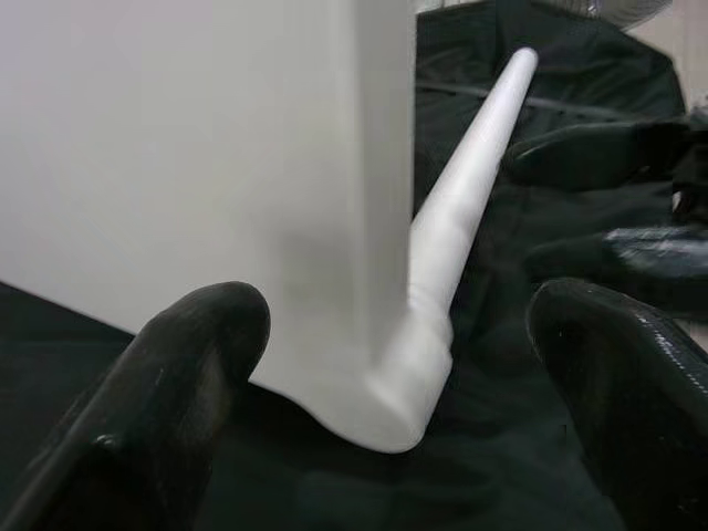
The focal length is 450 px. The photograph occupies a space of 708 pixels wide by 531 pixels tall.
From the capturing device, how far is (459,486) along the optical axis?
0.16 meters

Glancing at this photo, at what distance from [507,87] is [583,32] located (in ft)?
0.46

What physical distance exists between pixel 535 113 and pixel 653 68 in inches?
4.94

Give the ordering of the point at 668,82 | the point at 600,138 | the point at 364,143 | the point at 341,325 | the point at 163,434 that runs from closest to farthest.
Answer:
the point at 163,434 < the point at 364,143 < the point at 341,325 < the point at 600,138 < the point at 668,82

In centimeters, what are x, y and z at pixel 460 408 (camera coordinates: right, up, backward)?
(4.1, -5.8, -18.0)

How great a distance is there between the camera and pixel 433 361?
17.1 centimetres

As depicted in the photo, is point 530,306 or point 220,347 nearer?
point 220,347

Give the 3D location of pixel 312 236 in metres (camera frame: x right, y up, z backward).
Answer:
(-0.012, 0.008, -0.117)

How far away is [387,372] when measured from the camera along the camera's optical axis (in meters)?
0.16

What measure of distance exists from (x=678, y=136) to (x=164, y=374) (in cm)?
19.5

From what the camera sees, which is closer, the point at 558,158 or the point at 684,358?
the point at 684,358

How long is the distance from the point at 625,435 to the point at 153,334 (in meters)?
0.07

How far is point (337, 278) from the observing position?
12.2 centimetres

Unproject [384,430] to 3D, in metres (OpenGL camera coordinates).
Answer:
(0.009, -0.061, -0.166)

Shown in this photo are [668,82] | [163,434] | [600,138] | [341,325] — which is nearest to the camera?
[163,434]

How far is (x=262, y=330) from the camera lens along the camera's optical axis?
9.8 cm

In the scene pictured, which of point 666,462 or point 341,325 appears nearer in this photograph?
point 666,462

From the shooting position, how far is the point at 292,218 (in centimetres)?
11.5

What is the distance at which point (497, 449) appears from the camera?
166 millimetres

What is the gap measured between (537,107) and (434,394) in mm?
294

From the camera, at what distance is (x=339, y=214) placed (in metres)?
0.11

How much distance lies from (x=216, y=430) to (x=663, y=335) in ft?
0.23

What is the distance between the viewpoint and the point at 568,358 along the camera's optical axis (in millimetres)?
85
